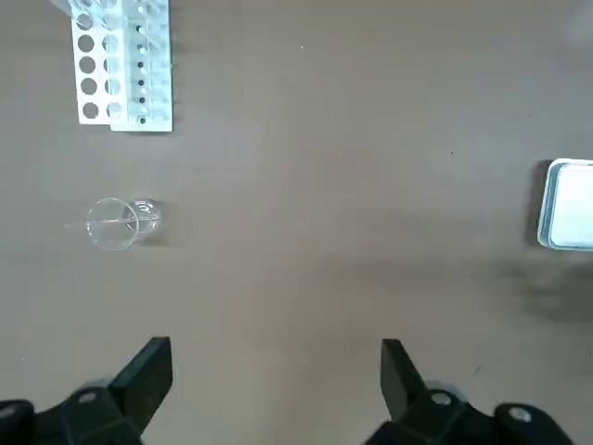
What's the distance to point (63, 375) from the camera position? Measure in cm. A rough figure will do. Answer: around 66 centimetres
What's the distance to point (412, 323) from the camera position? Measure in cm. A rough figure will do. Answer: around 64 centimetres
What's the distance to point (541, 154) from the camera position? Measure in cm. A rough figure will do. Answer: around 60 centimetres
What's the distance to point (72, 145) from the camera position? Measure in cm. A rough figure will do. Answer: around 60 centimetres
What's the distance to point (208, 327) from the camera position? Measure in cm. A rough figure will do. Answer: around 65 centimetres
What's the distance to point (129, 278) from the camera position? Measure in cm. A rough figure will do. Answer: around 64 centimetres
